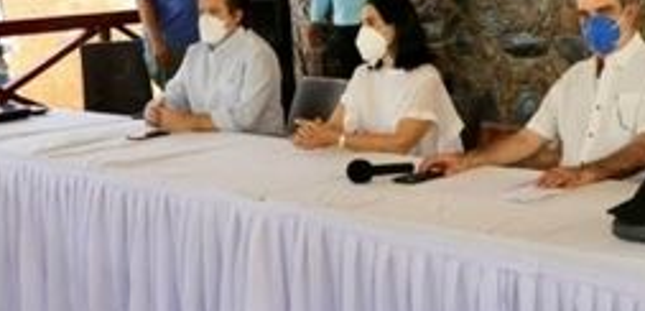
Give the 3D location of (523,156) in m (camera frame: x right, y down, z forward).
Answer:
(0.57, 0.00, 4.04)

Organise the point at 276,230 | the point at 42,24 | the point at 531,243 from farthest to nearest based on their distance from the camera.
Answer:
the point at 42,24
the point at 276,230
the point at 531,243

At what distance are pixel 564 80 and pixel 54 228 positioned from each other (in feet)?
5.21

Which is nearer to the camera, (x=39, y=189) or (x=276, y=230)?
(x=276, y=230)

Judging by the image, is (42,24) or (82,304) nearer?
(82,304)

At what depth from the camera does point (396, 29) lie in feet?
14.2

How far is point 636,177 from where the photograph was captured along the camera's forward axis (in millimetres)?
3766

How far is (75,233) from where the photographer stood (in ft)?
14.0

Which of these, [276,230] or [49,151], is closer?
[276,230]

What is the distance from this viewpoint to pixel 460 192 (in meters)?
3.42

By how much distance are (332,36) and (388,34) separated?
340 cm

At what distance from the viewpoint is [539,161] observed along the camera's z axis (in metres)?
4.74

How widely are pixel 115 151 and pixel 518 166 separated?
122 cm

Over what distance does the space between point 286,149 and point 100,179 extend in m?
0.57

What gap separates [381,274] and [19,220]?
170 cm

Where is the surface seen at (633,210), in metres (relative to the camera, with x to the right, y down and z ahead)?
(0.62, 0.11, 2.81)

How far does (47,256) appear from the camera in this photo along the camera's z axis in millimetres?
4435

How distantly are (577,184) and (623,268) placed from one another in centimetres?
74

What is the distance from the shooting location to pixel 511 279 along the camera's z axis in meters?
2.92

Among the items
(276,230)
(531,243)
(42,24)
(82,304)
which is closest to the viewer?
(531,243)

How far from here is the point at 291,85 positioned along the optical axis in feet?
26.6

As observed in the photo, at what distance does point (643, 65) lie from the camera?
151 inches

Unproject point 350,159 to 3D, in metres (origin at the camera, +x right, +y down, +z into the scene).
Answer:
(0.08, 0.01, 4.08)
